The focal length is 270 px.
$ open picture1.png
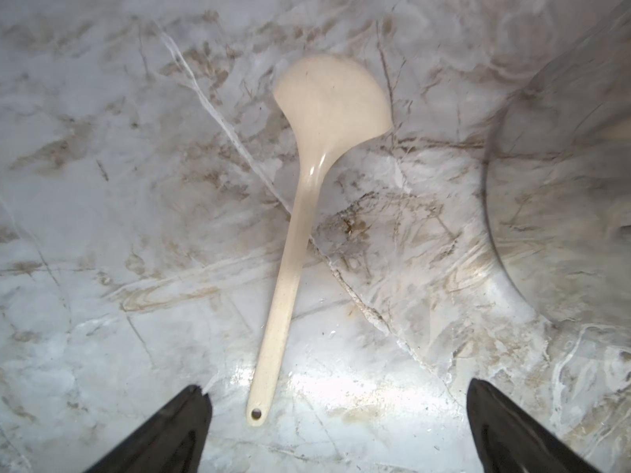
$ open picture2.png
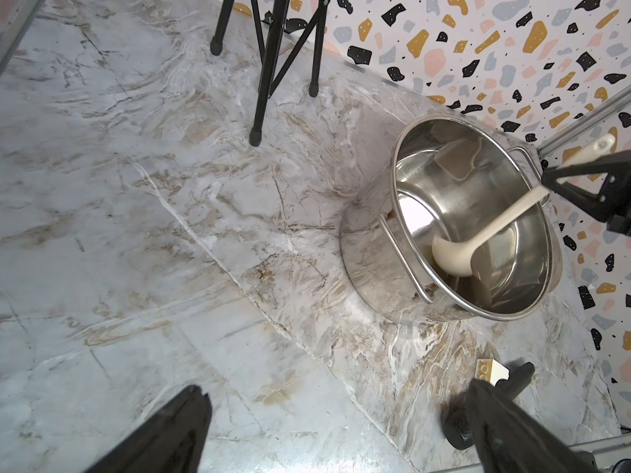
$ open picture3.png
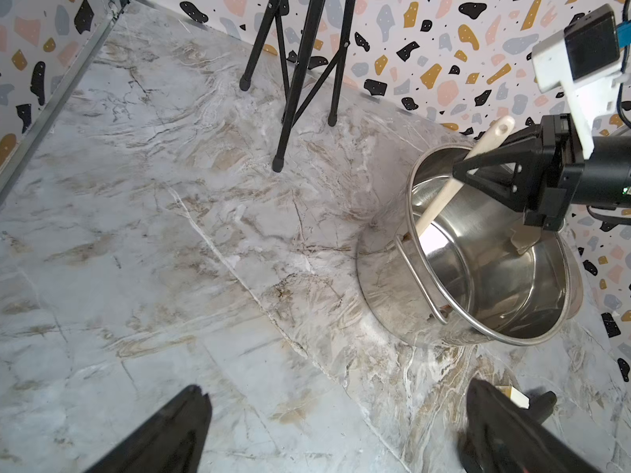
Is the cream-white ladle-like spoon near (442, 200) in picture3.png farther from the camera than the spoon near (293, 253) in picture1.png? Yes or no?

yes

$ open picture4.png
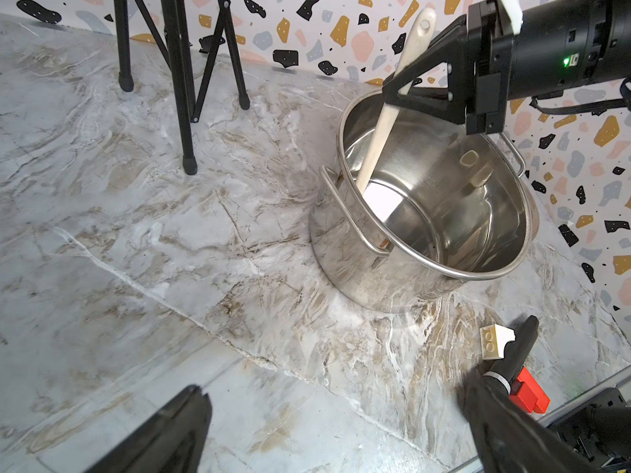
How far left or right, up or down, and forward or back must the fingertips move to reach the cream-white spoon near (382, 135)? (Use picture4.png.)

48 millimeters to the right, 59 millimeters up, 246 millimeters forward

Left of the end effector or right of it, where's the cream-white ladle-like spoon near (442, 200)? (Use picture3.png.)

right

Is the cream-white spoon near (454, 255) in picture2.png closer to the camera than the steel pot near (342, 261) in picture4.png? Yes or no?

no

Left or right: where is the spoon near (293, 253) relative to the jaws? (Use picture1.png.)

left

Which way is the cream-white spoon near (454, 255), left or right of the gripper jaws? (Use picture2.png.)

right

